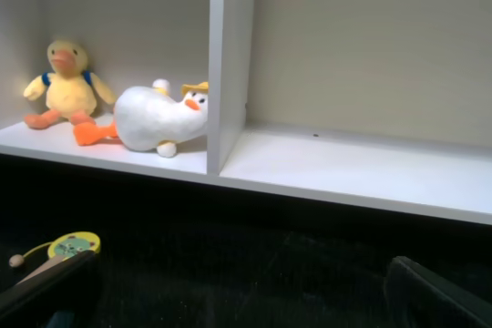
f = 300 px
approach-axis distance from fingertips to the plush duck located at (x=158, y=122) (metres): 0.25
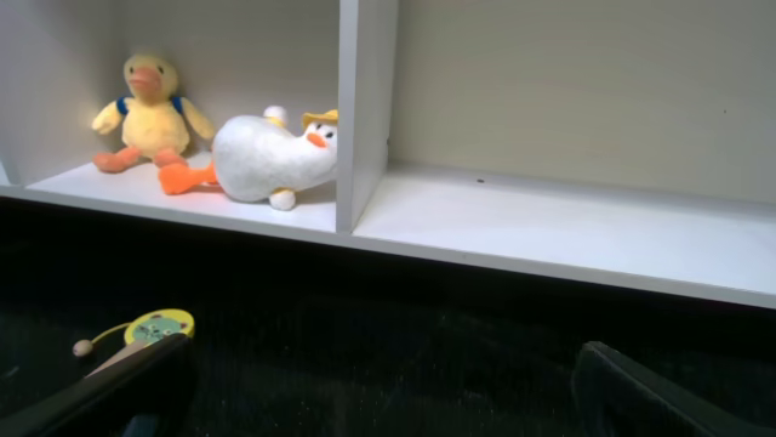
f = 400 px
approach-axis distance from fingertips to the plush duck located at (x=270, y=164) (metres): 0.25
